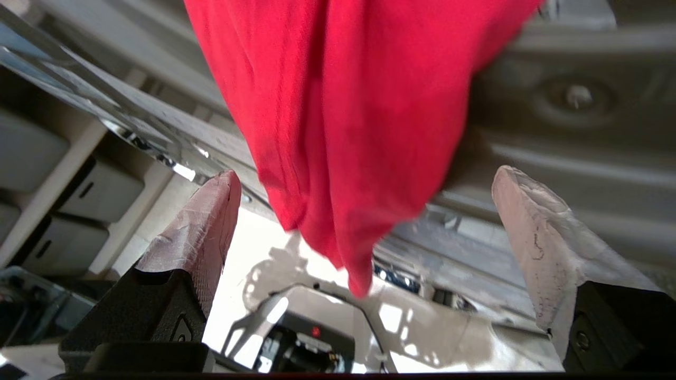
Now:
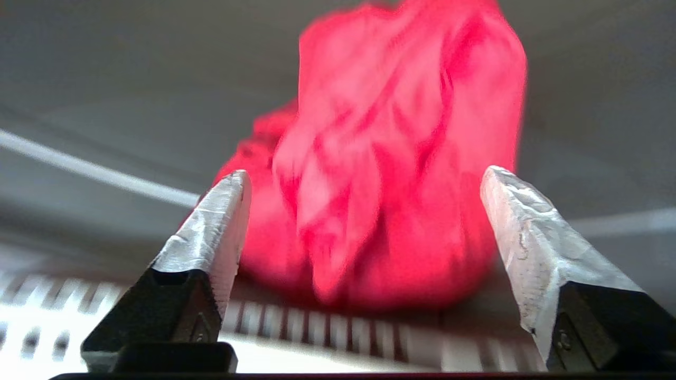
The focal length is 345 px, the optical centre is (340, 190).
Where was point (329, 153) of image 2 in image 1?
moved
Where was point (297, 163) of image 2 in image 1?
moved
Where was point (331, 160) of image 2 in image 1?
moved
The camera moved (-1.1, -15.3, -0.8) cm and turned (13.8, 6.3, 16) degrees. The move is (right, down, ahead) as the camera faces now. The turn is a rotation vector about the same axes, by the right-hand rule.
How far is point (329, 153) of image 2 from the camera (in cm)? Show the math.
In image 1: it moved, so can't triangulate
Estimated depth ≈ 14.5 cm
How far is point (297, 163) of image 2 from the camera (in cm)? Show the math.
In image 1: it moved, so can't triangulate
Estimated depth ≈ 15.0 cm
